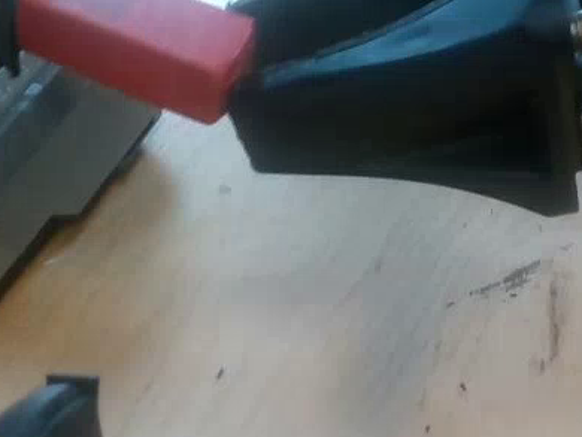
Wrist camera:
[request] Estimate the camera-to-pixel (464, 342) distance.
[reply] 32.8 cm
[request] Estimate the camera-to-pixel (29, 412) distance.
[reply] 10.7 cm
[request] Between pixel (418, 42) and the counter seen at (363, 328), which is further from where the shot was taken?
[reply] the counter seen at (363, 328)
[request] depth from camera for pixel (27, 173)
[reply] 30.5 cm
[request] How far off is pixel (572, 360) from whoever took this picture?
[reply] 32.6 cm
